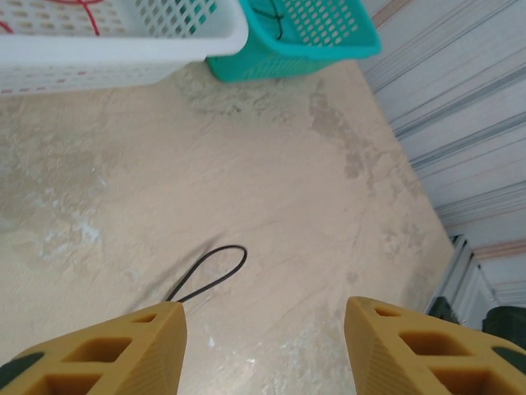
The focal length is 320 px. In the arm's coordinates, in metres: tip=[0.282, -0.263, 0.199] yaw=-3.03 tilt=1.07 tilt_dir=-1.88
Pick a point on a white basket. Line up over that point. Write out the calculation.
White basket: at (53, 53)
Spot straight below the gripper: (105, 336)
Error right in the picture ≈ -0.079 m
Error up in the picture ≈ 0.125 m
Picture right, in the arm's axes = (cos(yaw), sin(yaw)) = (cos(-3.03), sin(-3.03)) = (-0.994, -0.111)
Picture up, in the arm's axes = (-sin(yaw), cos(yaw)) = (0.111, -0.994)
Move = error right × picture right + error up × picture up = -0.079 × (-0.994, -0.111) + 0.125 × (0.111, -0.994) = (0.092, -0.115) m
New position = tip + move = (0.282, -0.263) + (0.092, -0.115) = (0.374, -0.378) m
Distance to move = √(0.092² + (-0.115)²) = 0.147 m
Lined up to begin with (within 0.02 m)? 0.147 ≥ 0.02, so no
